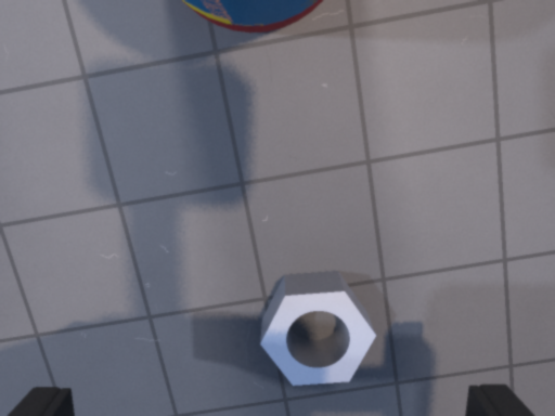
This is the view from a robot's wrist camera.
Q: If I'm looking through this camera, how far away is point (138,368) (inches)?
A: Estimated at 6.6 inches.
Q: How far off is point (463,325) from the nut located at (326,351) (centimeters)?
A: I'd say 5.1 centimeters.
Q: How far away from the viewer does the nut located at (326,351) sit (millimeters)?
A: Close to 155 millimeters.
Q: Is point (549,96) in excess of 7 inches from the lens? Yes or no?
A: no
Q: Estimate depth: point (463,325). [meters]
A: Close to 0.162 meters.
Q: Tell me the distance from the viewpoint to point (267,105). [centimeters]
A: Its depth is about 14.3 centimeters.
